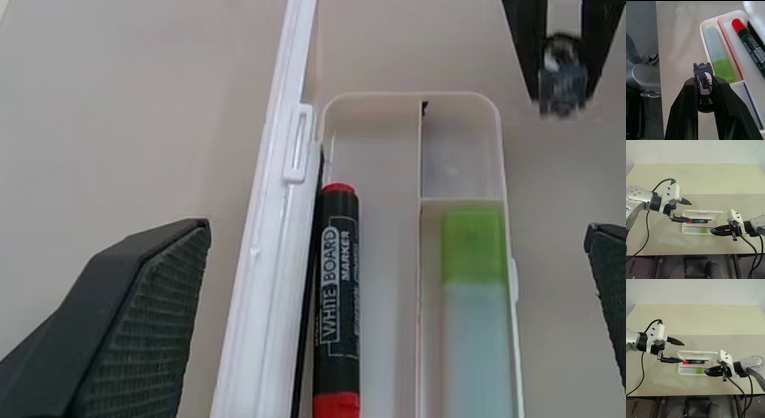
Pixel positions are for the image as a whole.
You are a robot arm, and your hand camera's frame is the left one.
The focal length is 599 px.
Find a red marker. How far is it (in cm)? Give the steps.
Position in the image: (336, 359)
Opposite edges: (314, 339), (358, 340)
Size in pixels = sqrt((358 - 314)^2 + (340 - 339)^2) = 44 px
Physical size ≈ 1.7 cm
Distance = focal length * physical size / size in pixels = 599 * 1.7 / 44 = 23.1 cm
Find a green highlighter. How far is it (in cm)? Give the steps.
Position in the image: (477, 350)
Opposite edges: (444, 356), (510, 353)
Size in pixels = sqrt((510 - 444)^2 + (356 - 353)^2) = 66 px
Physical size ≈ 2.6 cm
Distance = focal length * physical size / size in pixels = 599 * 2.6 / 66 = 23.6 cm
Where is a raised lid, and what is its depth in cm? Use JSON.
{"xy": [273, 291], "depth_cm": 14.9}
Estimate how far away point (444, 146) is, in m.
0.283
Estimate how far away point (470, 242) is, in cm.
25.3
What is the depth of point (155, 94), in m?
0.318
